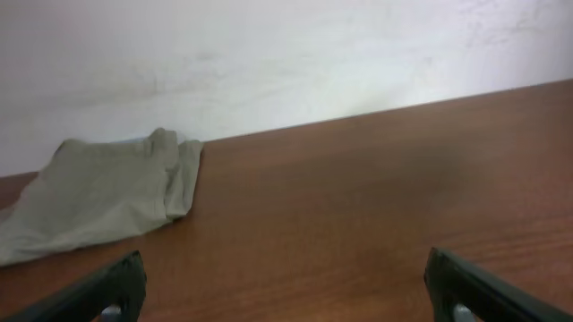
What's the camera depth reading for pixel (x=480, y=20)?
(a) 36 cm (b) 59 cm (c) 97 cm (d) 160 cm
b
Figure out whether pixel (x=380, y=182) or pixel (x=353, y=93) is nearer the camera.
(a) pixel (x=380, y=182) (b) pixel (x=353, y=93)
a
At what distance from the camera does pixel (x=132, y=225) appear?
(a) 17 cm (b) 37 cm
b
Is pixel (x=29, y=158) or is pixel (x=63, y=281) the farther one from the camera?
(a) pixel (x=63, y=281) (b) pixel (x=29, y=158)
b
In this picture, how far from the camera is pixel (x=258, y=174)?
(a) 48 cm (b) 28 cm
a
Distance, pixel (x=258, y=174) to pixel (x=132, y=225)?
(a) 35 cm (b) 63 cm (c) 20 cm
c
What is the distance between pixel (x=29, y=158) and pixel (x=353, y=93), measured point to point?
(a) 109 cm (b) 42 cm (c) 68 cm
c
